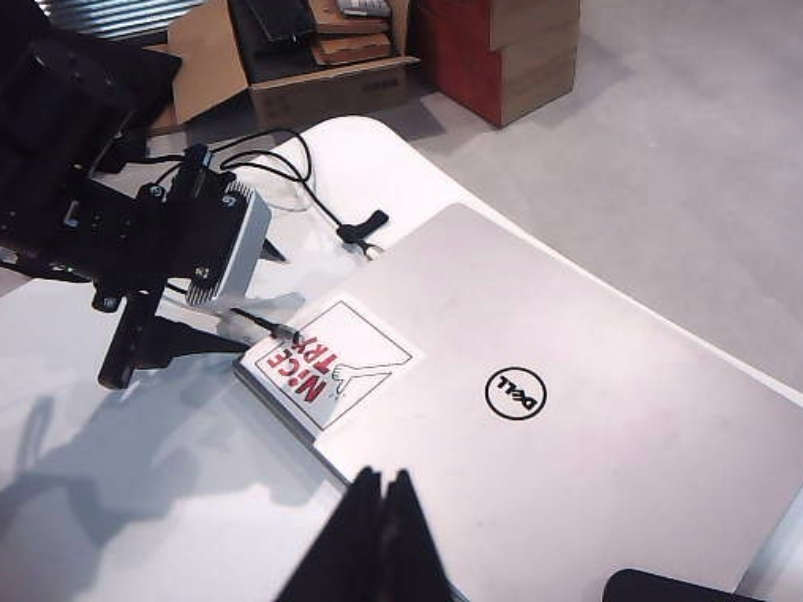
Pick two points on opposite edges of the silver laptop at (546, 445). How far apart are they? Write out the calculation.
Real span ≈ 31.6 cm
Edges: (323, 300), (742, 573)
Span in pixels = √((742 - 323)² + (573 - 300)²) = 500 px
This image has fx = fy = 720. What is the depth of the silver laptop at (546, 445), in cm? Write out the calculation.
Depth = focal length × real span / span in pixels = 720 × 31.6 / 500 = 45.5 cm
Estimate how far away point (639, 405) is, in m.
0.458
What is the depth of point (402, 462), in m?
0.436
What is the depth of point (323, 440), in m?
0.448
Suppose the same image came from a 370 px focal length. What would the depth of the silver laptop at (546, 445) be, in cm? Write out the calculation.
Depth = focal length × real span / span in pixels = 370 × 31.6 / 500 = 23.4 cm
